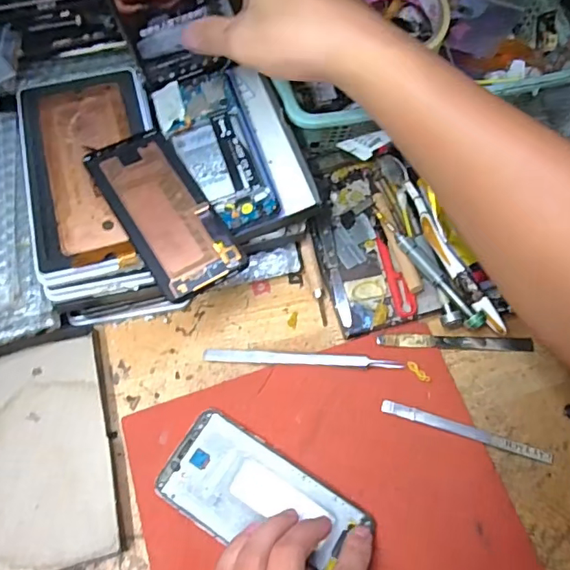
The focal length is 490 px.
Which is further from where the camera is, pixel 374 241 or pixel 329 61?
pixel 374 241

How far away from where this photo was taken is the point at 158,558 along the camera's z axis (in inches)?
13.57

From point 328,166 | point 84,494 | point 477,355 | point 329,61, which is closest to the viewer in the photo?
point 329,61

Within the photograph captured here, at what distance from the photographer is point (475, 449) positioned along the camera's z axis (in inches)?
14.57

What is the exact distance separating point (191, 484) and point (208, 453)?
0.025 m

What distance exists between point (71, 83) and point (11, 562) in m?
0.371

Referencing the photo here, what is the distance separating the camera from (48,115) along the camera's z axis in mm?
404

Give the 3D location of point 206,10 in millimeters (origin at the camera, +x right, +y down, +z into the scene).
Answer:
(-61, -214, 386)

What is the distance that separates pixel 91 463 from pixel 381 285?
10.51 inches

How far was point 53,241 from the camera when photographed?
1.206 ft

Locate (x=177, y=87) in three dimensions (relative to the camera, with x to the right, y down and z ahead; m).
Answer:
(-0.093, -0.171, 0.427)

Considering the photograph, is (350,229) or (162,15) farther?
(350,229)

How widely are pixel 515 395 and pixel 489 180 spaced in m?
0.214

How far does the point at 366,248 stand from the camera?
1.428ft

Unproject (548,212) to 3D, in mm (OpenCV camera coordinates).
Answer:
(126, -35, 236)

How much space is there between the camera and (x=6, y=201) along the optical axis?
37.2 cm

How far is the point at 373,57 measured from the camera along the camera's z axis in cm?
27.0

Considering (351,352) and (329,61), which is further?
(351,352)

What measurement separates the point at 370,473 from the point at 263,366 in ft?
0.374

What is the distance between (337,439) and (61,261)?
241 mm

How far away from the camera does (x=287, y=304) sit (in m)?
0.422

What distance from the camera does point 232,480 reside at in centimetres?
35.7

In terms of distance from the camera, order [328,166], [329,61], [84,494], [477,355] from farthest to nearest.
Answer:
1. [328,166]
2. [477,355]
3. [84,494]
4. [329,61]
